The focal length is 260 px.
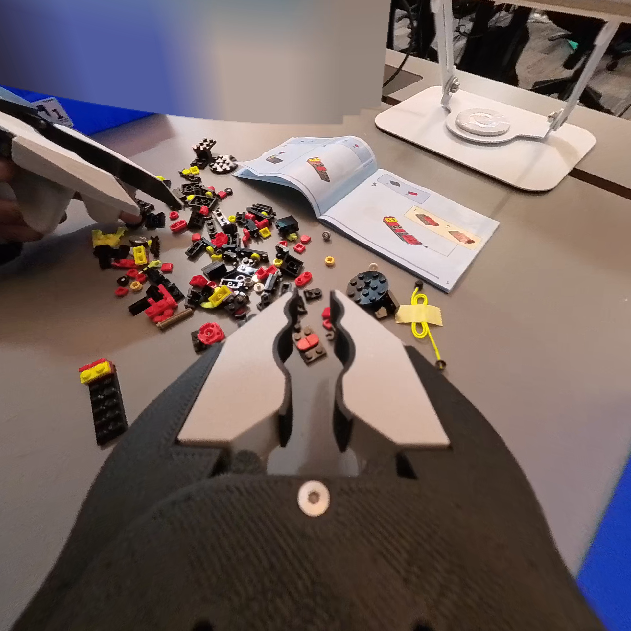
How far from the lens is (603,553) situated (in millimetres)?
123

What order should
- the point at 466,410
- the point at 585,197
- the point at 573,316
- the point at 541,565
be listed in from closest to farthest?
the point at 541,565
the point at 466,410
the point at 573,316
the point at 585,197

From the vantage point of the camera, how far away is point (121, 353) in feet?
0.610

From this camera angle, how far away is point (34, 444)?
0.156 meters

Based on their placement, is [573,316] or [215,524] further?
[573,316]

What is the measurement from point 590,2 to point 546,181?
131 mm

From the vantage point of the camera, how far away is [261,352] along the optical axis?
3.53 inches

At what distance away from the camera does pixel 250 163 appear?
0.959 feet

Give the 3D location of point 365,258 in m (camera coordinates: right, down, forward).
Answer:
(0.043, -0.049, 0.228)

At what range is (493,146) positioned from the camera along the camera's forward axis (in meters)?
0.309

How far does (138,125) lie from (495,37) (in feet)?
6.196

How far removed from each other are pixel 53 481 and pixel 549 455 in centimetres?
27.7

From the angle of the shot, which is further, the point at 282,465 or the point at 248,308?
the point at 248,308

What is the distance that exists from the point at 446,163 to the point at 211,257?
0.276 metres

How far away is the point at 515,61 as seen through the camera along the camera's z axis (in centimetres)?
146.4

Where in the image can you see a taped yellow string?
(420, 317)

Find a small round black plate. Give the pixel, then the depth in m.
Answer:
(368,287), 0.203 m

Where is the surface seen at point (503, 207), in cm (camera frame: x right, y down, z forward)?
(18.4, -10.6, 25.9)

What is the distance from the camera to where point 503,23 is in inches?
52.36
